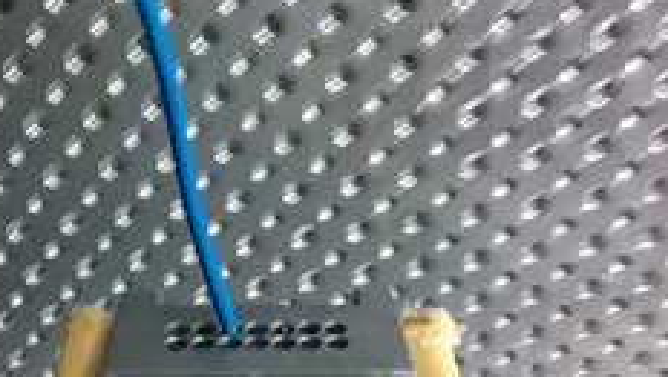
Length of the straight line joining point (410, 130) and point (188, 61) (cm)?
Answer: 7.6
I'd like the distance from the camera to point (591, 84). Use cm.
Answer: 28.2
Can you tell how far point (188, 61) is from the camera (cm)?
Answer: 26.8
